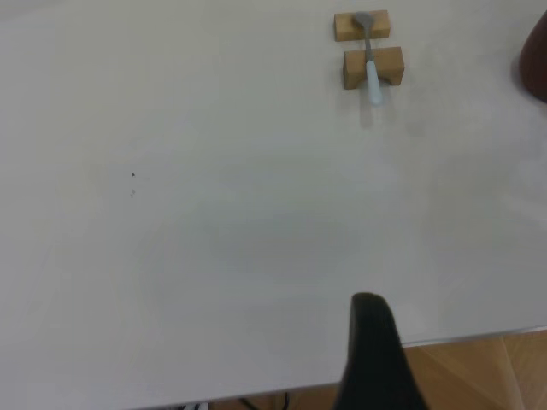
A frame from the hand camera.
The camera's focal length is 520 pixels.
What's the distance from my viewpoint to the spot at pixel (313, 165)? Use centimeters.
Approx. 54.1 centimeters

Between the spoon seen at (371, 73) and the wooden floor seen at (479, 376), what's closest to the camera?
The spoon

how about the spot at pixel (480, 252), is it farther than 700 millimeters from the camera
No

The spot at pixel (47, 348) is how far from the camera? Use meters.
Approx. 0.478 meters

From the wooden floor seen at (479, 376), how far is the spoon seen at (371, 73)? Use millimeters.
Approx. 1064 millimeters

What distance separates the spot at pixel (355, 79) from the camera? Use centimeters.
Approx. 56.5 centimeters

